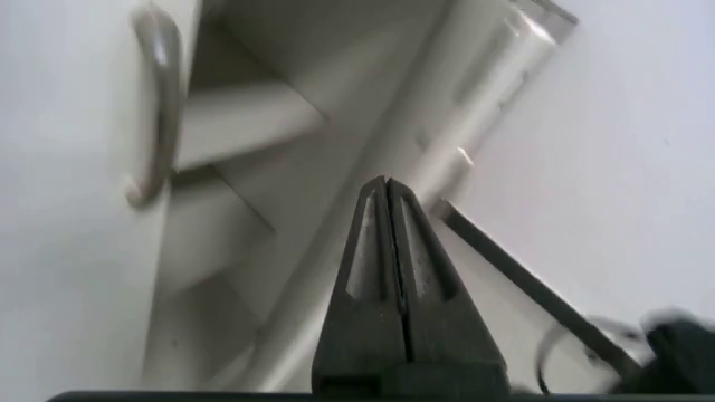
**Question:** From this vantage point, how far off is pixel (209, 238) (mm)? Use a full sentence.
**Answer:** The camera is separated from pixel (209, 238) by 600 mm.

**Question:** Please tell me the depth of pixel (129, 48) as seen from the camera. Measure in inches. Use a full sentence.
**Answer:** In this image, the depth of pixel (129, 48) is roughly 6.2 in.

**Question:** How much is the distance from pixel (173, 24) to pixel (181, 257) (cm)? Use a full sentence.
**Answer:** From pixel (173, 24) to pixel (181, 257) it is 47.0 cm.

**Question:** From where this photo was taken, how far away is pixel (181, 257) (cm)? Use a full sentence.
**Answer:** Measured from the camera, pixel (181, 257) is 56.4 cm away.

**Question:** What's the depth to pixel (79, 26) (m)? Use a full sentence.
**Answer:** From where the picture was taken, pixel (79, 26) is about 0.138 m away.

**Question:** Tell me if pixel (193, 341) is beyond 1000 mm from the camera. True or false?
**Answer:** false

